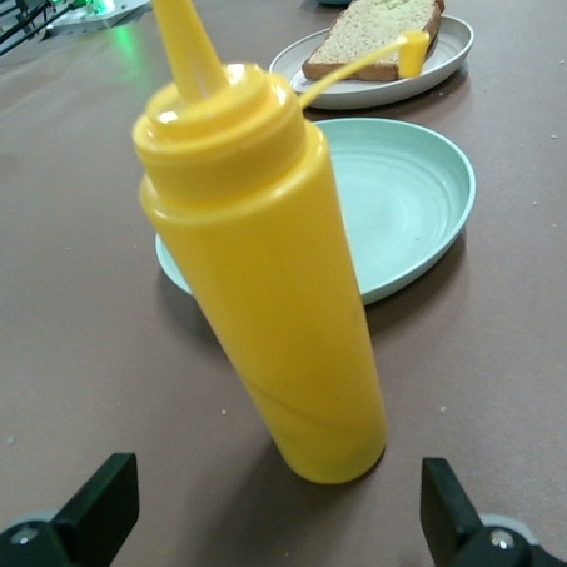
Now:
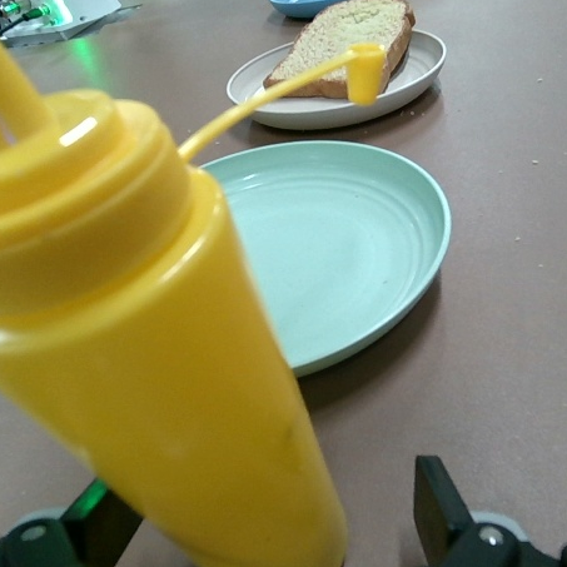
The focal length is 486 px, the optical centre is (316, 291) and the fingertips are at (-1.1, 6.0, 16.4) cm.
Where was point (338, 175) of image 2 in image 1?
[375, 149]
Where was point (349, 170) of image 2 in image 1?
[386, 144]
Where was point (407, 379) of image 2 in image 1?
[437, 316]
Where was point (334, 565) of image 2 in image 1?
[378, 447]
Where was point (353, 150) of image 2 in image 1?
[391, 127]
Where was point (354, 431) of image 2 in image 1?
[392, 355]
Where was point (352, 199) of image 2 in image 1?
[386, 170]
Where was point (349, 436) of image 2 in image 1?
[388, 359]
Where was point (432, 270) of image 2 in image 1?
[458, 227]
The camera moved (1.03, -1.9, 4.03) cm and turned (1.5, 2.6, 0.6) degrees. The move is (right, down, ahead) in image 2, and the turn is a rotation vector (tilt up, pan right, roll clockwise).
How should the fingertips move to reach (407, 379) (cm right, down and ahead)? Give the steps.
Same point in image 1: (437, 316)
Lens distortion: small
Without the rotation = (437, 316) rotated by (-1.5, -2.6, -0.6) degrees = (414, 327)
Shift in y = 327 - 379 = -52 px
Pixels from centre = 327 - 291 = 36 px
Depth = (focal length · move down - pixels from centre · move ahead) / shift = (486 · (-1.9) - 36 · 4.03) / (-52) = (-923.4 - 145.08) / (-52) = -1068.48 / (-52) = 20.5 cm
Right of the camera = (x - centre x) · depth / focal length = (407 - 316) · 20.5 / 486 = 3.8 cm
Down from the camera = (y - centre y) · depth / focal length = (379 - 291) · 20.5 / 486 = 3.7 cm
From the fingertips = (right, down, depth) - fingertips = (3.8, 3.7, 20.5) - (-1.1, 6.0, 16.4) = (4.9, -2.3, 4.1) cm
Between the fingers? no
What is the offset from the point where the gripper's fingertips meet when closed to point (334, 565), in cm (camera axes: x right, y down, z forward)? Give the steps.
Same point in image 1: (378, 447)
Lens distortion: small
Without the rotation = (378, 447) rotated by (-1.5, -2.6, -0.6) degrees = (358, 460)
Shift in y = 460 - 565 = -105 px
Pixels from centre = 460 - 291 = 169 px
Depth = (focal length · move down - pixels from centre · move ahead) / shift = (486 · (-1.9) - 169 · 4.03) / (-105) = (-923.4 - 681.07) / (-105) = -1604.47 / (-105) = 15.3 cm
Right of the camera = (x - centre x) · depth / focal length = (334 - 316) · 15.3 / 486 = 0.6 cm
Down from the camera = (y - centre y) · depth / focal length = (565 - 291) · 15.3 / 486 = 8.6 cm
From the fingertips = (right, down, depth) - fingertips = (0.6, 8.6, 15.3) - (-1.1, 6.0, 16.4) = (1.7, 2.6, -1.1) cm
Between the fingers? no
